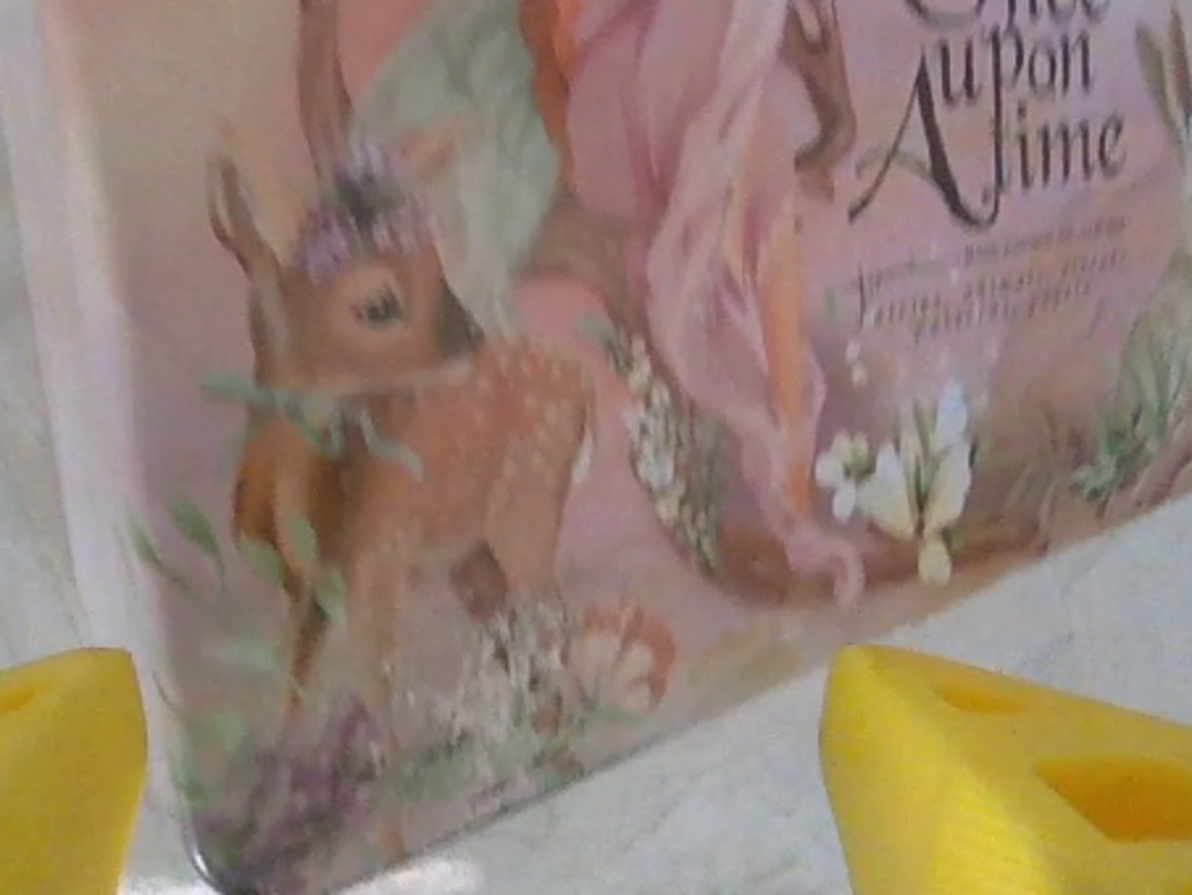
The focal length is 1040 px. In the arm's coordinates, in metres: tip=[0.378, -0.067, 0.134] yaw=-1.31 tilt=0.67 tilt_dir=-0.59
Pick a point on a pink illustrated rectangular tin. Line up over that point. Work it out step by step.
Pink illustrated rectangular tin: pixel (651, 151)
Where the gripper would land: (356, 618)
Gap right in the image ≈ 0.041 m
Gap up in the image ≈ 0.054 m
Image right, in the arm's axes = (cos(yaw), sin(yaw)) = (cos(-1.31), sin(-1.31)) = (0.258, -0.966)
Image up, in the arm's axes = (-sin(yaw), cos(yaw)) = (0.966, 0.258)
Move = gap right · image right + gap up · image up = 0.041 · (0.258, -0.966) + 0.054 · (0.966, 0.258) = (0.063, -0.026) m
Target = tip + move = (0.378, -0.067) + (0.063, -0.026) = (0.441, -0.093) m
Length of the move = √(0.063² + (-0.026)²) = 0.068 m
Lined up before the move (within 0.02 m)? 0.068 ≥ 0.02, so no
